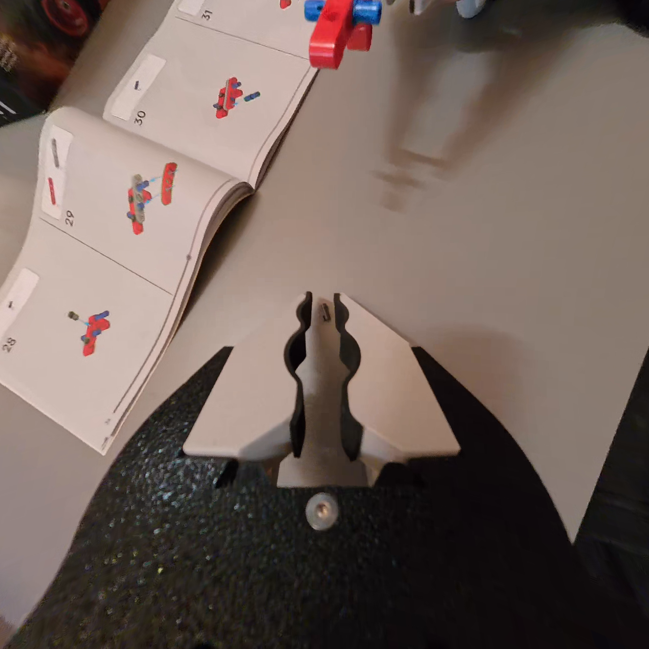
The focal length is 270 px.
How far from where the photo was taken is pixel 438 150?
0.558ft

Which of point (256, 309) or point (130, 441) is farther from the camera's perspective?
point (256, 309)

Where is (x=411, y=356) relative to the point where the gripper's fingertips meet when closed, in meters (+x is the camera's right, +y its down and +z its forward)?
(0.030, 0.025, -0.060)

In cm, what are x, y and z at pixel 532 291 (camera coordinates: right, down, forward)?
(11.8, -1.8, 15.4)

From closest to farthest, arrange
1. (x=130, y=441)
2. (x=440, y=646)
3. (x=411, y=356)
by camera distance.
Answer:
(x=440, y=646), (x=130, y=441), (x=411, y=356)

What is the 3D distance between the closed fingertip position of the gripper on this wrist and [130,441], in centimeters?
10.6

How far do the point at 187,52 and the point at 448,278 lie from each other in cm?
24.2

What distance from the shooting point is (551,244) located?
0.156m

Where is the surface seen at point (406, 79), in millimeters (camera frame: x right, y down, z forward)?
(53, -160, 178)

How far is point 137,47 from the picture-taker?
0.203 meters

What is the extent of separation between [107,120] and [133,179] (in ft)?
0.252

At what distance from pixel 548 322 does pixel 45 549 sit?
324mm

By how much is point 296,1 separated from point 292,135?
103 millimetres

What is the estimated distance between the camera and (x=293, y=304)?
0.123m

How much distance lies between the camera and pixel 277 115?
18.1 cm

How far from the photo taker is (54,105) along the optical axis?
204 millimetres

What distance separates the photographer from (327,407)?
158 mm

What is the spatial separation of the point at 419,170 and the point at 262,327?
0.143 m

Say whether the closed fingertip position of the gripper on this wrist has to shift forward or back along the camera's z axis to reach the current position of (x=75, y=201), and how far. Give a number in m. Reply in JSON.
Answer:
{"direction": "forward", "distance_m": 0.020}

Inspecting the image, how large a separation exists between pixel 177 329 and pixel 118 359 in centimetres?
4.2

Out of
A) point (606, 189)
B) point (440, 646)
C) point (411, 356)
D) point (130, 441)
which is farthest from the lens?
point (606, 189)

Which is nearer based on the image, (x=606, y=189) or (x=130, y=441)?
(x=130, y=441)

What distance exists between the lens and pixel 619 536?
0.142 metres

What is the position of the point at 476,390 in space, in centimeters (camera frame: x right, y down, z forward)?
(8.5, 3.7, 15.1)

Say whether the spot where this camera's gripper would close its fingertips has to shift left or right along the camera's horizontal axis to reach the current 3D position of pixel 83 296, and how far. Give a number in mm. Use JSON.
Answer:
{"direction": "left", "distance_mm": 160}

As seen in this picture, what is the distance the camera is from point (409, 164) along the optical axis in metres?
0.171
